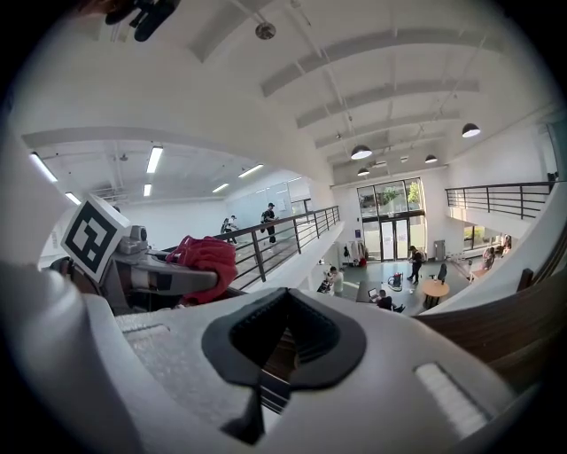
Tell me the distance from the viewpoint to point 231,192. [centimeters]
654.7 cm
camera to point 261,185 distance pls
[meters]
5.698 m
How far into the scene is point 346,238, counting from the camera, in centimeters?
701.4 cm
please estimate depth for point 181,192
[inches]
197.7 in
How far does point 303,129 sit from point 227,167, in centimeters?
340.4 cm
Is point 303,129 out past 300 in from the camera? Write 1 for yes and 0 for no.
0
